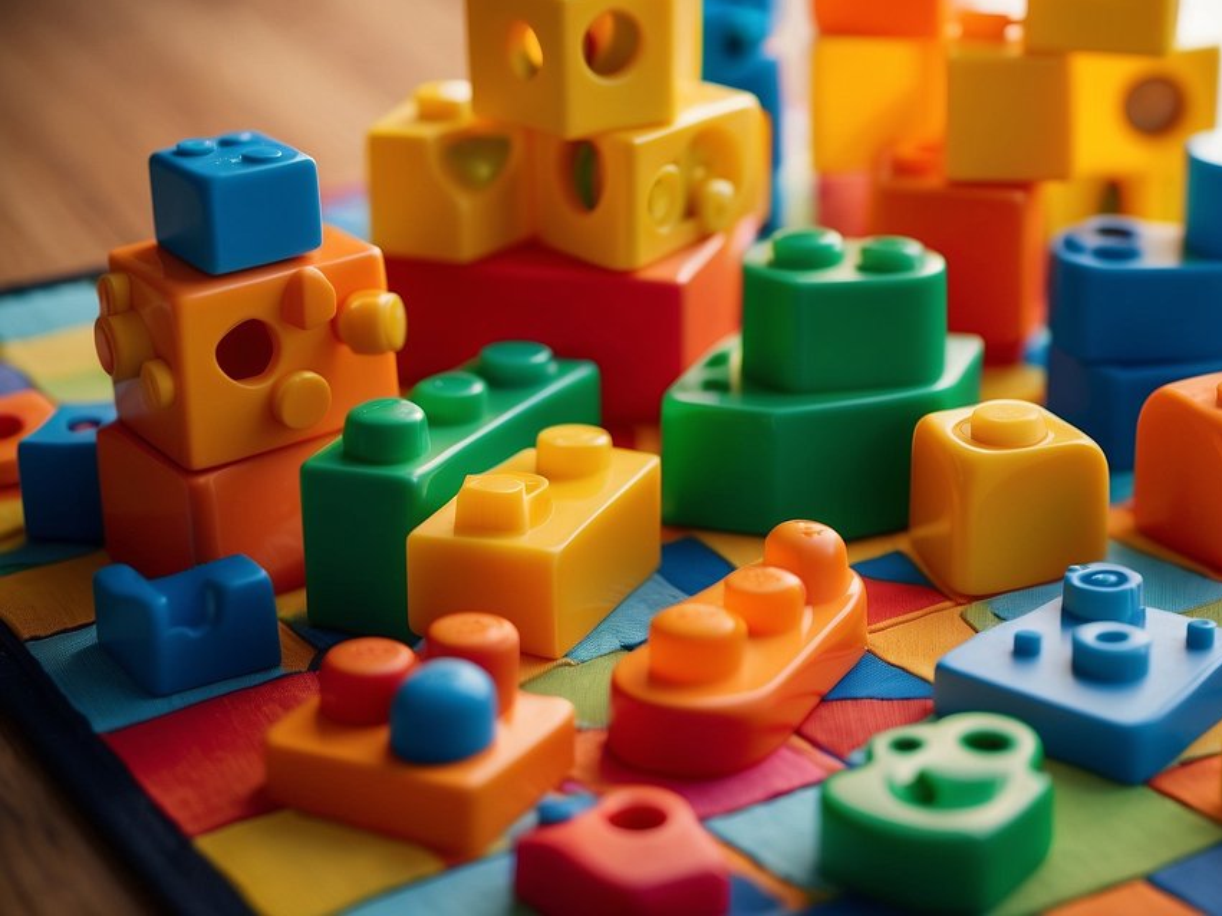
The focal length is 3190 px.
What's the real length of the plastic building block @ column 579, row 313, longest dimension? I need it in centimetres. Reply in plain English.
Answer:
It's about 9.4 centimeters long.
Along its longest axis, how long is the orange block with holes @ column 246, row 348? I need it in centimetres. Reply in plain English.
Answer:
Roughly 7.9 centimeters at its longest.
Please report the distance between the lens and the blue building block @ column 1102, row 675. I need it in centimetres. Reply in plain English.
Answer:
76.0 centimeters.
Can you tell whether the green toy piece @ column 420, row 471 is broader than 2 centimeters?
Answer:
yes
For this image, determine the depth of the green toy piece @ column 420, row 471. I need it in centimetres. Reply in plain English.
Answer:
Close to 81.1 centimeters.
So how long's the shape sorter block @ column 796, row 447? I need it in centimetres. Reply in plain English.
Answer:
8.7 centimeters or so.
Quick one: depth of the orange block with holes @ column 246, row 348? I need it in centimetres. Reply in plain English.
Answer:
Roughly 86.6 centimeters.
